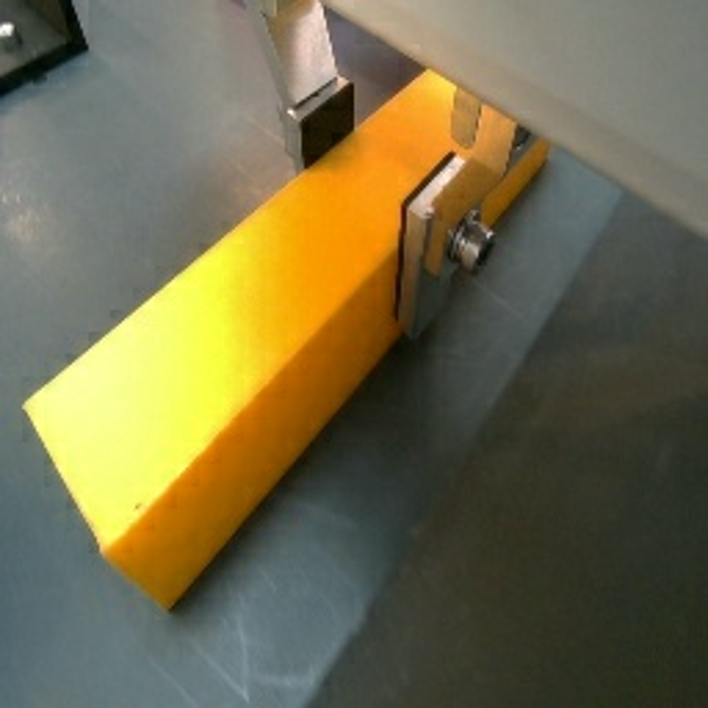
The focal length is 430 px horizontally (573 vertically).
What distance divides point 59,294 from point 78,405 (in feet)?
0.295

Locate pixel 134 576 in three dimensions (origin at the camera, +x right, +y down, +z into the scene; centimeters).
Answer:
(-4.5, 3.5, 9.0)

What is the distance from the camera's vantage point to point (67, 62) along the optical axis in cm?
24.5

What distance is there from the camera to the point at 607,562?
0.380 feet

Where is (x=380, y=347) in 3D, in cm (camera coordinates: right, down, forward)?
(1.1, -0.2, 13.8)

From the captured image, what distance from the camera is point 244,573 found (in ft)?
0.382

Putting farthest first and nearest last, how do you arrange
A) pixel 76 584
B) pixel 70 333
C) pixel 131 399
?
1. pixel 70 333
2. pixel 76 584
3. pixel 131 399

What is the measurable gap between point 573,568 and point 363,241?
8.7cm

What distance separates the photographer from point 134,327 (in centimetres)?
10.3

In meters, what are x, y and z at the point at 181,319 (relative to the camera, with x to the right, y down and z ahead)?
(-0.040, -0.006, 0.104)

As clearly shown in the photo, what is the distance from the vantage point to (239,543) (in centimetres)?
12.0

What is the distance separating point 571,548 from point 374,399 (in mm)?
64

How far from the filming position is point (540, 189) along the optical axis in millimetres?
184

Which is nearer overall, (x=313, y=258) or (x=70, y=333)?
(x=313, y=258)

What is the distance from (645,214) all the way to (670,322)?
1.72 inches

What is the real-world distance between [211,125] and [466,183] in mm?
152

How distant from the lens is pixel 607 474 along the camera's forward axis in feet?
0.415

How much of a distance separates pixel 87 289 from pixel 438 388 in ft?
0.440

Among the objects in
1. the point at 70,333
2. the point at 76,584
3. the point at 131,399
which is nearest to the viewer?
the point at 131,399

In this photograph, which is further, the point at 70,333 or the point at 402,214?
the point at 70,333

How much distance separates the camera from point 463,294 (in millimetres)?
159

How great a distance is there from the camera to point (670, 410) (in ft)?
0.445
